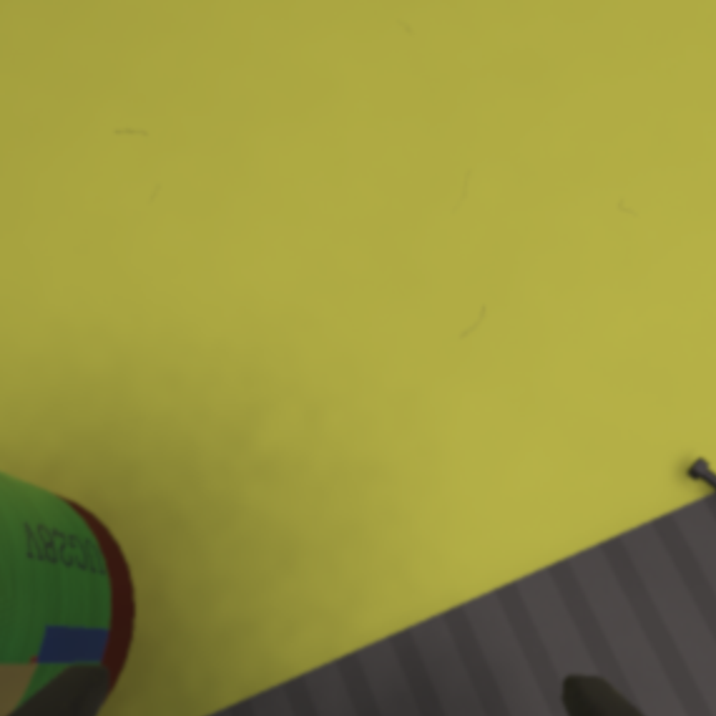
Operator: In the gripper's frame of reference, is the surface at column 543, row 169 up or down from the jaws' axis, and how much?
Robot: 87 mm up
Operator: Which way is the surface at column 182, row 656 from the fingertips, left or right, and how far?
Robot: 36 mm to the left
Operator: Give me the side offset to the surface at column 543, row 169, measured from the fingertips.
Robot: 53 mm to the right
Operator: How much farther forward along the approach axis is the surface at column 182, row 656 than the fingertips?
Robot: approx. 64 mm
